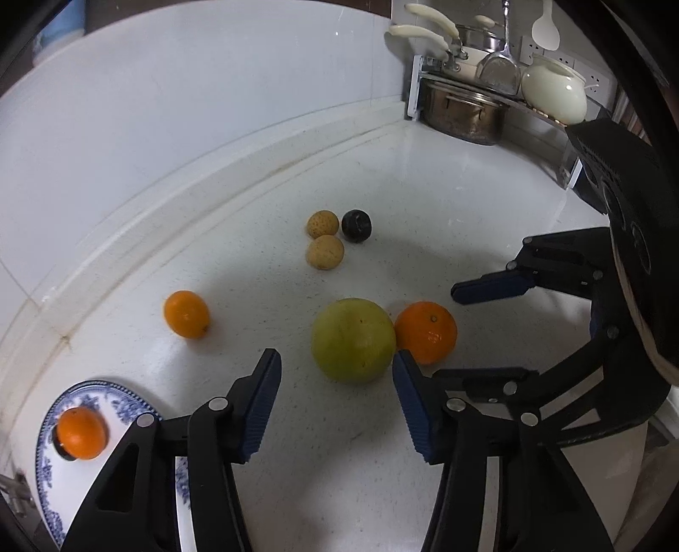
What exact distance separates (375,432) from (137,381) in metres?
0.171

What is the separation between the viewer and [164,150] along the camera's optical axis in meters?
0.187

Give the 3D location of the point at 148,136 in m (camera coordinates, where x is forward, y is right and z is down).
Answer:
(0.164, -0.174, -0.141)

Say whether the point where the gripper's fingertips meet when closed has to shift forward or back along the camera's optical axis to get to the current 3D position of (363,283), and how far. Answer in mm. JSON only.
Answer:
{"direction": "forward", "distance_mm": 69}

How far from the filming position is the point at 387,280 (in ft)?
0.661

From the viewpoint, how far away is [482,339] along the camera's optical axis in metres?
0.168

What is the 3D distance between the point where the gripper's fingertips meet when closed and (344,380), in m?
0.017

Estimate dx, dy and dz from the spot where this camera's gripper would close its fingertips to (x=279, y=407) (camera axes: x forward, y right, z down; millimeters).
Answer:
(11, -34, 36)

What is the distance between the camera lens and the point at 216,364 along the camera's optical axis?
157 millimetres

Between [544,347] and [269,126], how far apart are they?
37.5cm

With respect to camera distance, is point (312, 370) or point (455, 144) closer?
point (312, 370)

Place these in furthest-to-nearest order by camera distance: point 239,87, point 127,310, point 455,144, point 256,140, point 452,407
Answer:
point 455,144 → point 256,140 → point 239,87 → point 127,310 → point 452,407

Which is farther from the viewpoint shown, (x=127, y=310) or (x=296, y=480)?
(x=127, y=310)

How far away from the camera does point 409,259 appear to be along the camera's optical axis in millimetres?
215

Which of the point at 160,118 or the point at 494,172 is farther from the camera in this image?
the point at 494,172

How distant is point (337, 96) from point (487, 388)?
0.421 meters

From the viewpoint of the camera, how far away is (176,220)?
22.9 cm

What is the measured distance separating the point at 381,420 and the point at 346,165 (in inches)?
12.09

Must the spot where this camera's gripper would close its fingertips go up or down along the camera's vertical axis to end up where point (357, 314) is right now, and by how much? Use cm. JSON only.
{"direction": "up", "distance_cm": 2.1}

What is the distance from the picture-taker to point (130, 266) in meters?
0.203

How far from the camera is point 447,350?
0.465ft

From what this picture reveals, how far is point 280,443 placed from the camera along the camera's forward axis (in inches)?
5.03

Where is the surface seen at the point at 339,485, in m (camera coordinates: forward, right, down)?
(0.113, 0.002, 0.107)

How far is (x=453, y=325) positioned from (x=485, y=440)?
0.317ft

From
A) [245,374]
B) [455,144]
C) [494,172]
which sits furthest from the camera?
[455,144]

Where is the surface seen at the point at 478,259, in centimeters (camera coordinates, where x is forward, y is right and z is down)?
(21.8, 13.3, -2.7)

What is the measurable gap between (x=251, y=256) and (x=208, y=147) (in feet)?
0.458
